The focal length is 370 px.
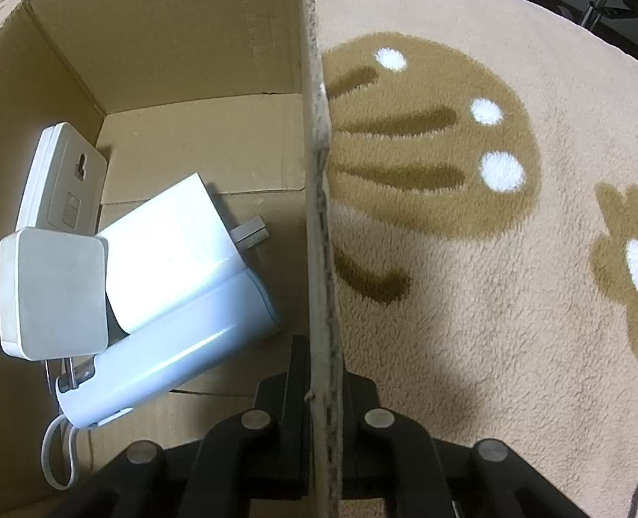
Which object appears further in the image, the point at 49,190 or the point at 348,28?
the point at 348,28

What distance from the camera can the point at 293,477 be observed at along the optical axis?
0.066 metres

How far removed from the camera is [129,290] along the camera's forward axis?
0.463 ft

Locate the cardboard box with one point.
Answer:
(315, 144)

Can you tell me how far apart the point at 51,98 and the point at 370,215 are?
0.185 meters

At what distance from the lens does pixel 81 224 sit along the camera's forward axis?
0.164 meters

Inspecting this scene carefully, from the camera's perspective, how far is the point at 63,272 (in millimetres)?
119

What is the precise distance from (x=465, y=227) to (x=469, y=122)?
0.072 metres

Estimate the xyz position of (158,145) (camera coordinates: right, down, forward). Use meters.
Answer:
(-0.093, -0.066, 0.191)

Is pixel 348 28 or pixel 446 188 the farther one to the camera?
pixel 348 28

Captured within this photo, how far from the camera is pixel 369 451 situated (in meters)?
0.073

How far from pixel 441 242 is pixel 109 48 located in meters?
0.204

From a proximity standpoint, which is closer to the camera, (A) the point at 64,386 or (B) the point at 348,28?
(A) the point at 64,386

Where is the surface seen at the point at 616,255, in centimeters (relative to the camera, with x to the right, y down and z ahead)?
(18.6, -0.2, 17.3)

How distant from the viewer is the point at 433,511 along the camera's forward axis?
0.168 ft

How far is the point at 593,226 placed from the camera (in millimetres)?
179

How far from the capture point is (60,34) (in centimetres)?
12.9

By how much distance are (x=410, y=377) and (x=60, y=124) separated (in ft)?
0.692
